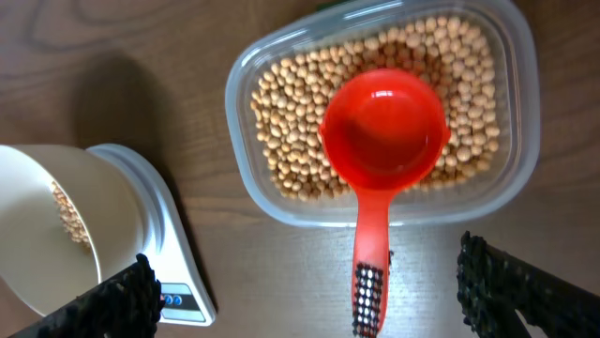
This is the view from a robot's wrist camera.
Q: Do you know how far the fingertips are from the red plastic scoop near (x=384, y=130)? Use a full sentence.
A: The red plastic scoop near (x=384, y=130) sits 0.106m from the gripper's fingertips.
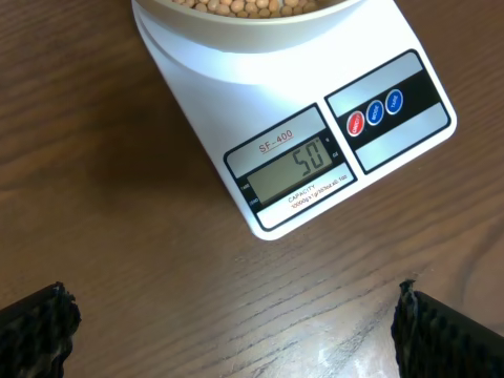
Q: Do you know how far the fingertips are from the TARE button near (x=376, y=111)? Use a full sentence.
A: The TARE button near (x=376, y=111) sits 0.167m from the gripper's fingertips.
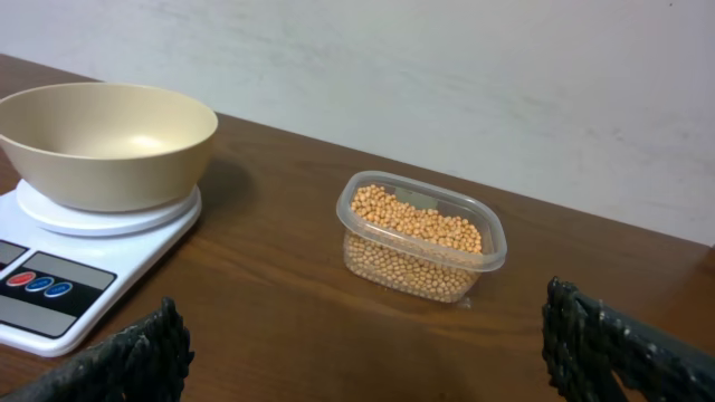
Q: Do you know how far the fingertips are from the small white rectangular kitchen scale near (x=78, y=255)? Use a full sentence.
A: The small white rectangular kitchen scale near (x=78, y=255) sits 0.281m from the gripper's fingertips.
